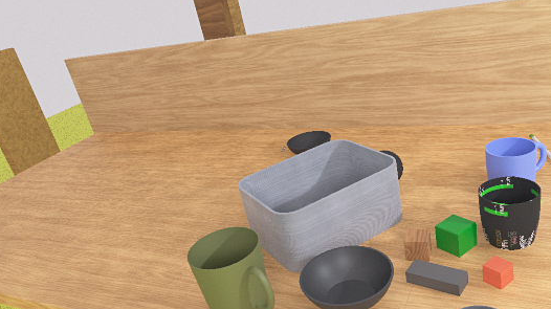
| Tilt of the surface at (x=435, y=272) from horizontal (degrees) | 1 |
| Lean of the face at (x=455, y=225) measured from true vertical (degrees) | 90 |
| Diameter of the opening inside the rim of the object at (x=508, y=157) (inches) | 2.8 |
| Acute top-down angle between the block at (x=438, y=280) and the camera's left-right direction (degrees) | 39 |
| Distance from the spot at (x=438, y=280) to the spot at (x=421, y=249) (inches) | 2.7 |
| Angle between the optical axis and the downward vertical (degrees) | 68 |
